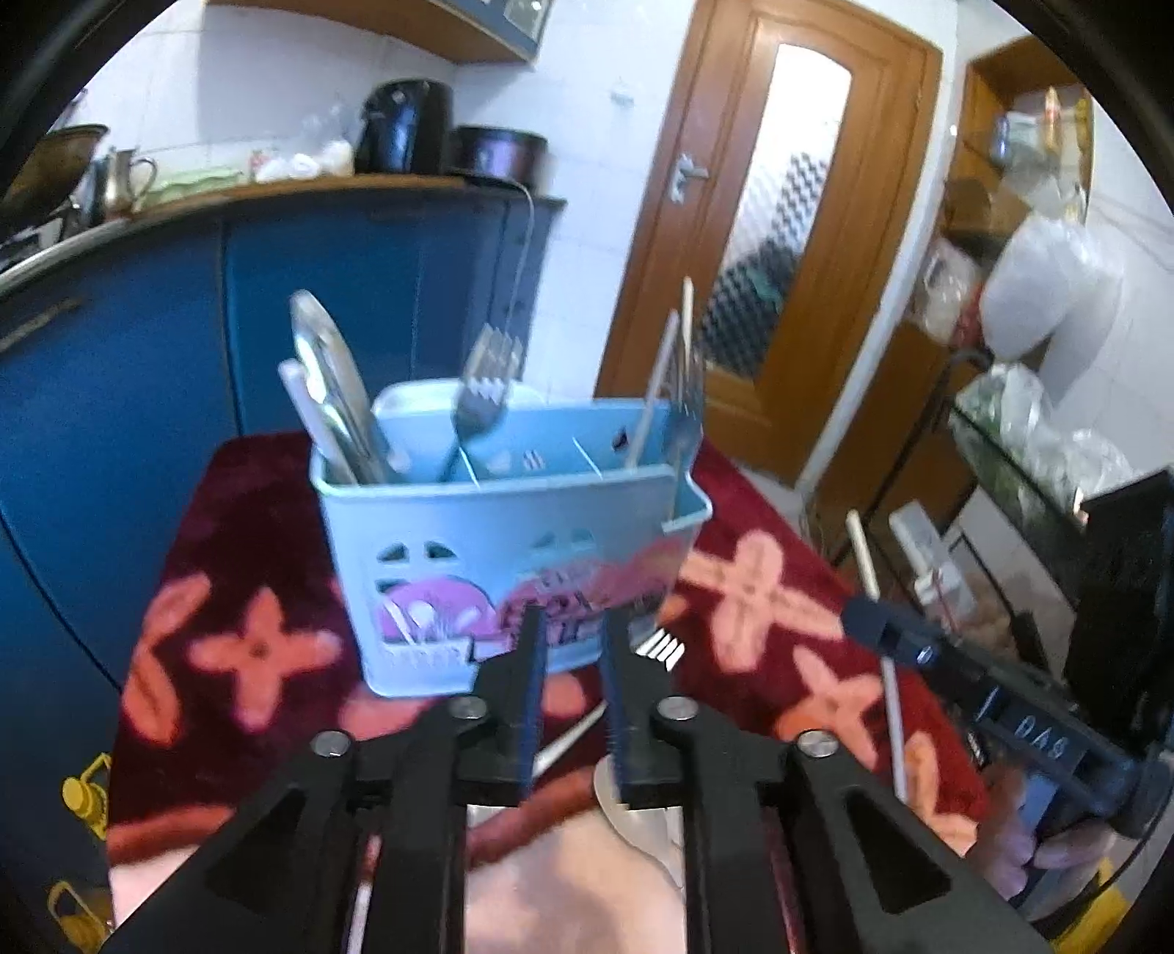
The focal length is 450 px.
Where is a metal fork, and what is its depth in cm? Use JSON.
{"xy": [495, 359], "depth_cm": 20.2}
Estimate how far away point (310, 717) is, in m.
0.192
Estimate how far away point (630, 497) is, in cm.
19.1
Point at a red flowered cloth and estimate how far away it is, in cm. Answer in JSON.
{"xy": [246, 660], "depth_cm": 20.5}
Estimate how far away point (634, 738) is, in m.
0.073
